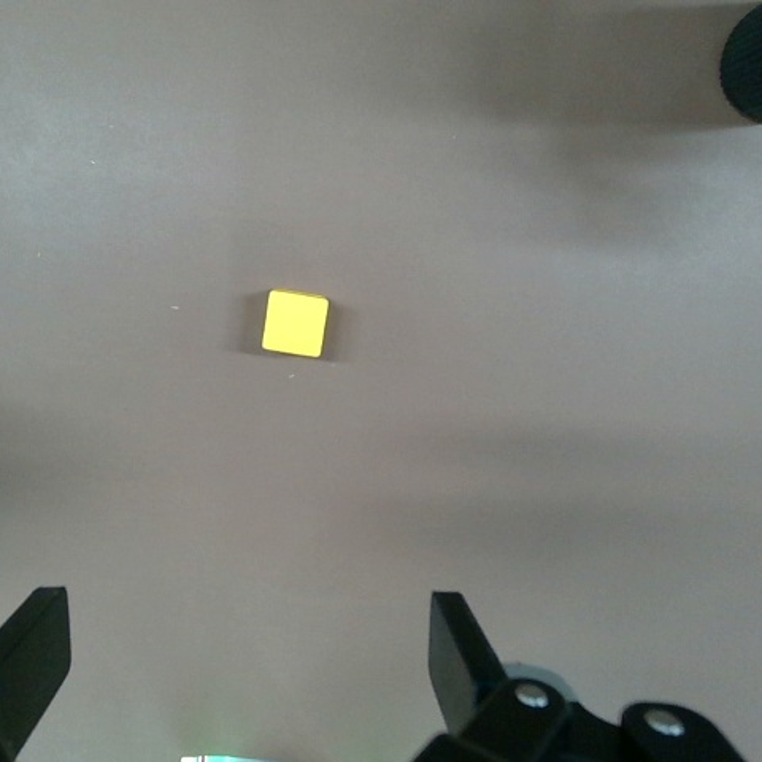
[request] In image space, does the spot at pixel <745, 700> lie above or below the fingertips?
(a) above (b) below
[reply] b
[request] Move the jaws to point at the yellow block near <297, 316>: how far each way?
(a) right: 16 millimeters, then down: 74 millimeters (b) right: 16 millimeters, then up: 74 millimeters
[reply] b
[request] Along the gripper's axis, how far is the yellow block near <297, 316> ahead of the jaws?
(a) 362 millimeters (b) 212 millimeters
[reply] a
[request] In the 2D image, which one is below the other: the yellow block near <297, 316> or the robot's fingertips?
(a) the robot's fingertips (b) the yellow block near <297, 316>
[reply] a
